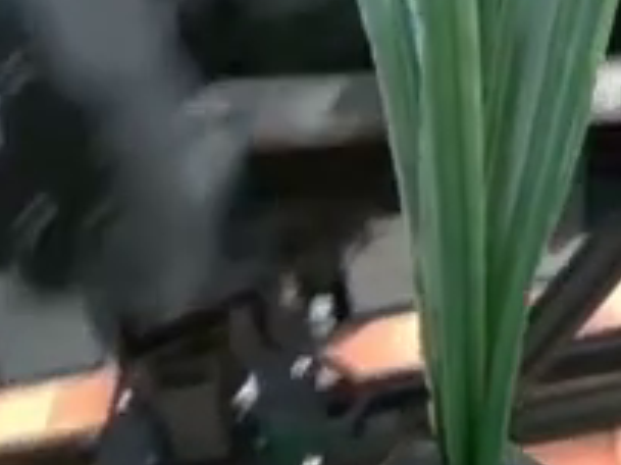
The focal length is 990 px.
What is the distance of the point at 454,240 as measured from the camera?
96 millimetres

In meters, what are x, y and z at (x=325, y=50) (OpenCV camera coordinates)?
(0.003, -0.035, 0.198)

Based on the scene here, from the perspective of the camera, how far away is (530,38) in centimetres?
9.6

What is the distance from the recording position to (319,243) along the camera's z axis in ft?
0.660

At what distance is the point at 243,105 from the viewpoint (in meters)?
0.197

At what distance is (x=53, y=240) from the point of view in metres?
0.181

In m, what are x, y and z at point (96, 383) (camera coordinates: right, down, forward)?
(-0.146, 0.104, 0.674)

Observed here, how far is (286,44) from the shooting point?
0.646ft

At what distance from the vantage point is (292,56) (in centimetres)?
19.7

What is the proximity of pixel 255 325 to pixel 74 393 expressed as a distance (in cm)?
18.0

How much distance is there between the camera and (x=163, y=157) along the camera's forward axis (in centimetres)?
17.2

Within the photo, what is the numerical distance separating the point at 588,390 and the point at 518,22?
468mm

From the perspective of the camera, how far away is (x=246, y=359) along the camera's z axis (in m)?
0.536

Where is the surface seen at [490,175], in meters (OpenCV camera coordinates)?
(0.018, -0.005, 0.098)
